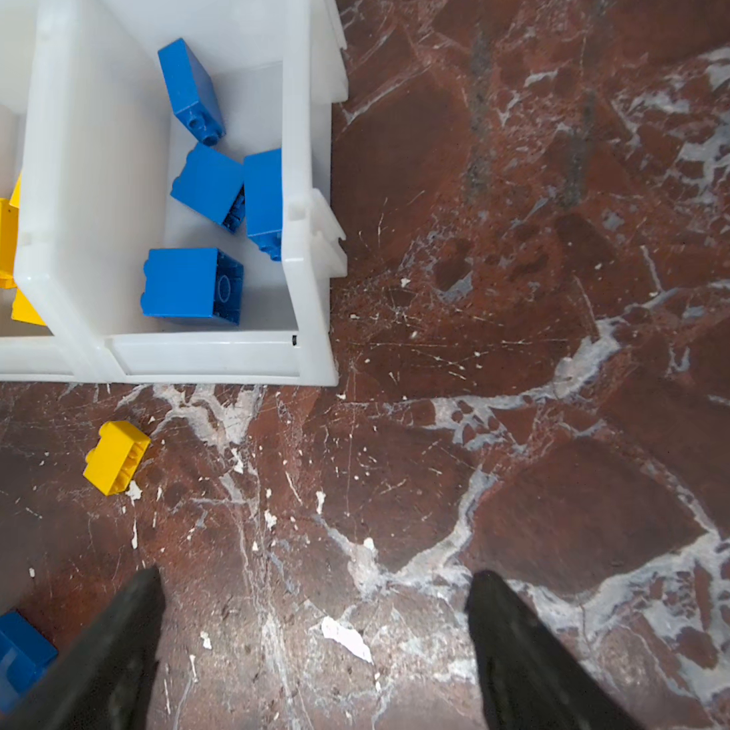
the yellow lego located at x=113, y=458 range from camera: 243mm.
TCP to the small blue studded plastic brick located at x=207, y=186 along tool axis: 186mm.
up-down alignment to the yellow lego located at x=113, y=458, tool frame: 79mm down.
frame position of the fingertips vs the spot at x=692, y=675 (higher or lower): Higher.
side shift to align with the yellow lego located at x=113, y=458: 102mm to the left.
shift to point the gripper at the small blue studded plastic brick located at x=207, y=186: 51mm to the left / 44mm up.
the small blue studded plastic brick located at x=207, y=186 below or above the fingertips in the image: Above.
